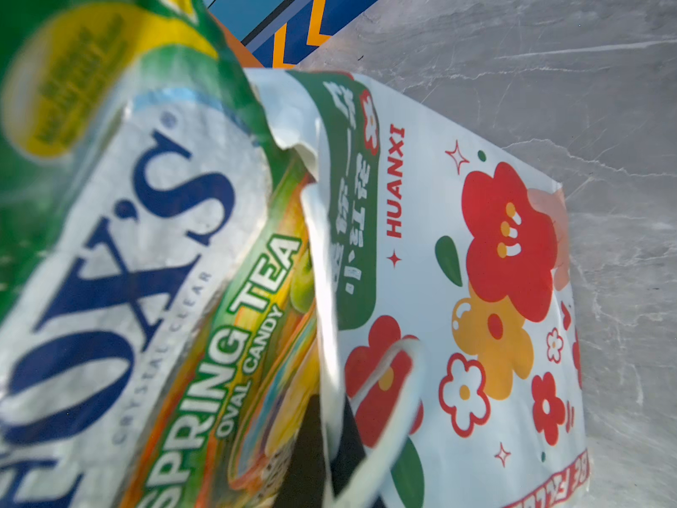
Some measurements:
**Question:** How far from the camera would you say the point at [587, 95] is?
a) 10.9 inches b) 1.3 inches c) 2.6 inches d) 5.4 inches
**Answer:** a

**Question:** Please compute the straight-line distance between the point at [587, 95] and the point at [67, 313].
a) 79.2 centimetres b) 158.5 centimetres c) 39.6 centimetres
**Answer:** c

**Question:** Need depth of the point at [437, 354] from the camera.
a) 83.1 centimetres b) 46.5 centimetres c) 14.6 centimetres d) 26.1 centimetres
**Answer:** c

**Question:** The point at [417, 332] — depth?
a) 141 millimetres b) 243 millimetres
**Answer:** a

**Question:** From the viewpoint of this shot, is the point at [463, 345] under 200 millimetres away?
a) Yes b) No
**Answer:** a

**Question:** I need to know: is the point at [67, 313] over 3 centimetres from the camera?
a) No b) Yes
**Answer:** b

